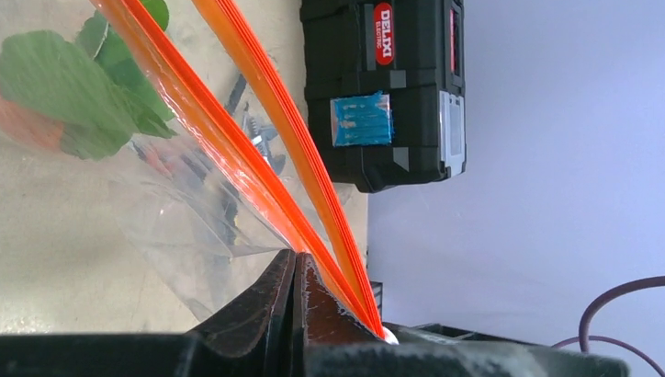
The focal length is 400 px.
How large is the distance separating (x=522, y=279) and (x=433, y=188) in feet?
0.77

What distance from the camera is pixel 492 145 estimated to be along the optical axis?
2.526 ft

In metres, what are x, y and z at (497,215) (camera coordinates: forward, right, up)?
(0.763, 0.312, -0.052)

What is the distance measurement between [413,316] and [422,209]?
0.23m

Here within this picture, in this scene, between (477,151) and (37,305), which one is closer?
(37,305)

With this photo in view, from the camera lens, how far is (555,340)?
712 mm

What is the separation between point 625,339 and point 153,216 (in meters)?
0.75

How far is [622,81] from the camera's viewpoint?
675 mm

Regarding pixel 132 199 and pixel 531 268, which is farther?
pixel 531 268

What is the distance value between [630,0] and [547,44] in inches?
5.05

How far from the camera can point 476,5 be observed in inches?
31.07

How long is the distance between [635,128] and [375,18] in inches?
18.73

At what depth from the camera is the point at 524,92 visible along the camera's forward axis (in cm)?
74.5

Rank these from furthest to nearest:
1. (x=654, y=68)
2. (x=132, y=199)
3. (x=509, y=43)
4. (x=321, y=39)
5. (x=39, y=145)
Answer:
(x=509, y=43), (x=654, y=68), (x=321, y=39), (x=132, y=199), (x=39, y=145)

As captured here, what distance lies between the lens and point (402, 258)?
0.85 meters

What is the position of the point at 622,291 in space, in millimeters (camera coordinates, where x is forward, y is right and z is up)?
(668, 479, -171)

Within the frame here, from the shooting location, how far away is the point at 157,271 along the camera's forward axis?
389mm

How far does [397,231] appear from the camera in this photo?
0.86m

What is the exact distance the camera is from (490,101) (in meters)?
0.77

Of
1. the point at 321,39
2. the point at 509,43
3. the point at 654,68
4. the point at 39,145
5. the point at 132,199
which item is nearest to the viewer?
the point at 39,145

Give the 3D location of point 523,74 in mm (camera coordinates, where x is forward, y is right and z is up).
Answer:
(747, 352, 210)

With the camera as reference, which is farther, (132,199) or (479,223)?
(479,223)

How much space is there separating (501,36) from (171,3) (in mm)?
615
